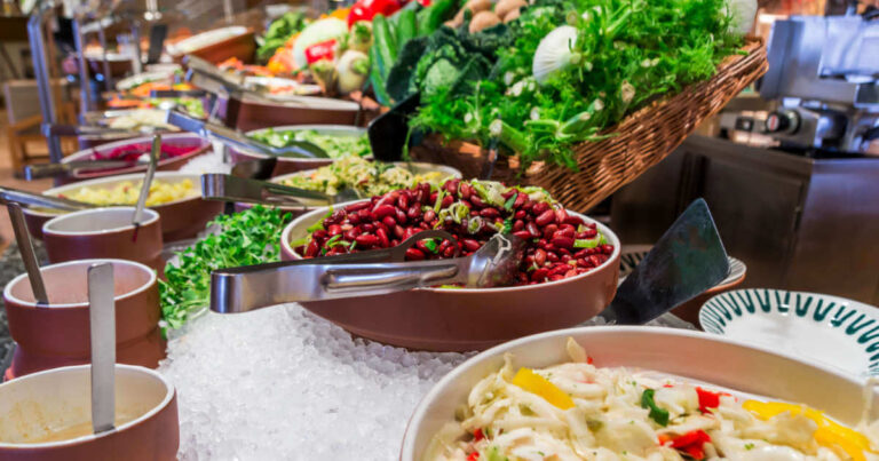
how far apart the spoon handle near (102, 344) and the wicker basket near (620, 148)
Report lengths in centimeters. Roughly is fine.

73

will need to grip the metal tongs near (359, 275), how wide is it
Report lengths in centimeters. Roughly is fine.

3

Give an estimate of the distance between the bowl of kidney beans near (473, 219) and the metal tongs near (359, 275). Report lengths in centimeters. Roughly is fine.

17

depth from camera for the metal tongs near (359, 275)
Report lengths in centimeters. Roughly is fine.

59

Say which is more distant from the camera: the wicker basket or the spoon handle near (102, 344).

wicker basket

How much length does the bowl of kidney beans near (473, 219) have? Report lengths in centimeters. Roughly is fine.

31

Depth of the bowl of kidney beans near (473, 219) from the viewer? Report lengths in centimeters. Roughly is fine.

73

